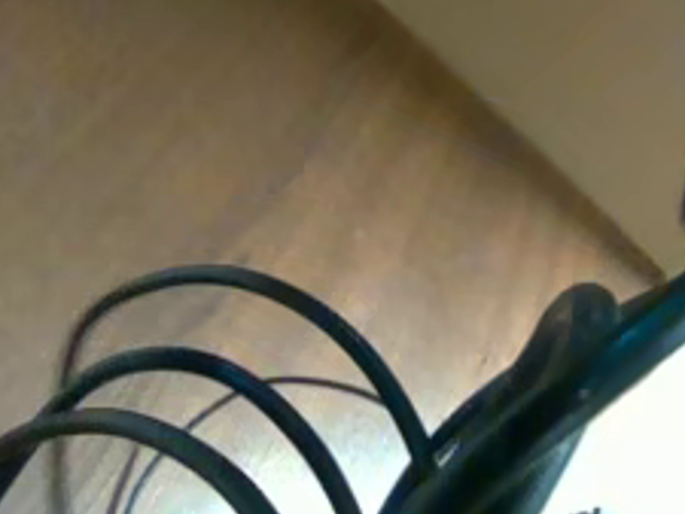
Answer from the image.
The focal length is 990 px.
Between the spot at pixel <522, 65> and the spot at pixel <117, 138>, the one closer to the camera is the spot at pixel <117, 138>.
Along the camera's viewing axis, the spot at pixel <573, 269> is 0.906 meters out.
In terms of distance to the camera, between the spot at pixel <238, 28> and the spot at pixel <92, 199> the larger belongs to the spot at pixel <238, 28>.
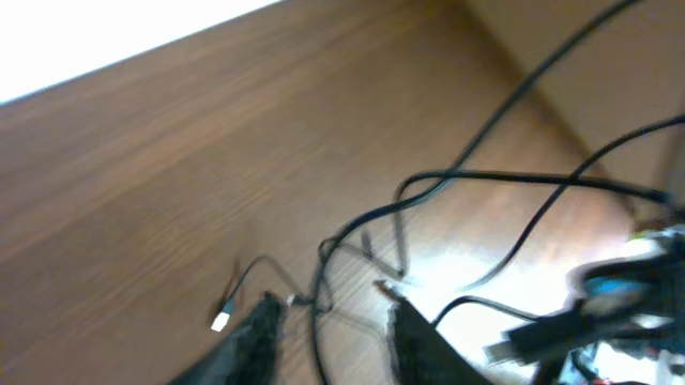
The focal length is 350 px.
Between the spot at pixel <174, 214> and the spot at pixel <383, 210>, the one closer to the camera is the spot at pixel <174, 214>.
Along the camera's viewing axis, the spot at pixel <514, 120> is 0.730 meters out.
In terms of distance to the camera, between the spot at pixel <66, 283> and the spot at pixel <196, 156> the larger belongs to the spot at pixel <196, 156>.
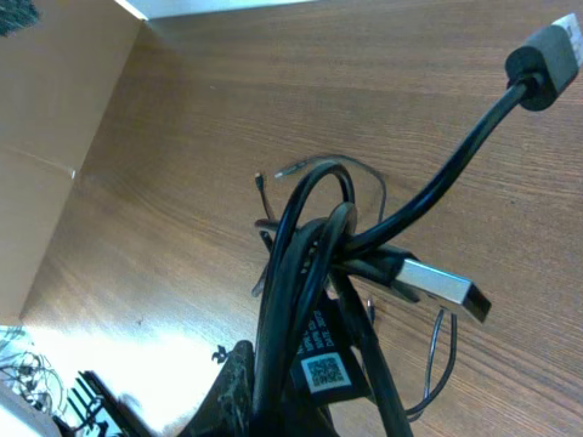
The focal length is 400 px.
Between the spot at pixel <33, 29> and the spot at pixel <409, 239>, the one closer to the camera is the spot at pixel <409, 239>.
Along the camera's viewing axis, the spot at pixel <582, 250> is 0.362 meters out.
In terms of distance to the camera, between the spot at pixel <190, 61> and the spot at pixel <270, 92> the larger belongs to the spot at pixel <190, 61>.
